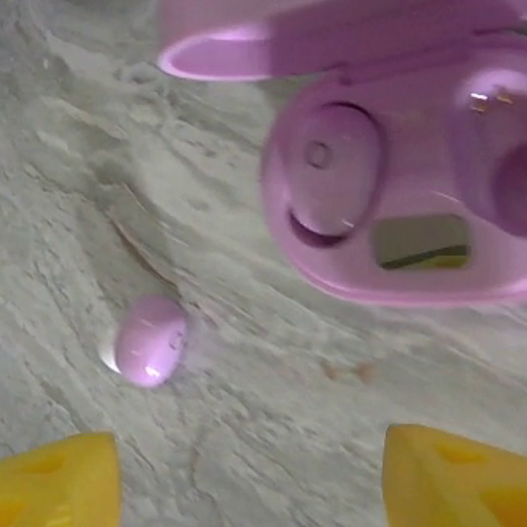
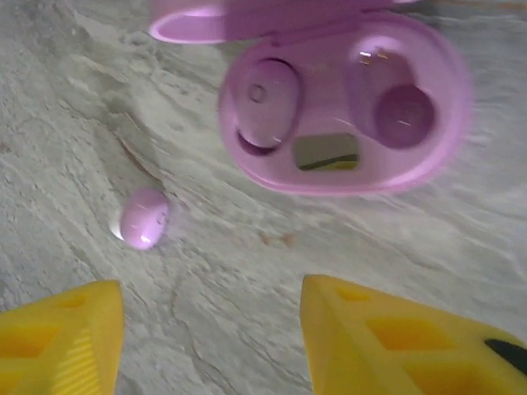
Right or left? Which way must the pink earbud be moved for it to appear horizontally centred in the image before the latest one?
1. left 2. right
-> 2
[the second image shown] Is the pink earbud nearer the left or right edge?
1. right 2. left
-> 2
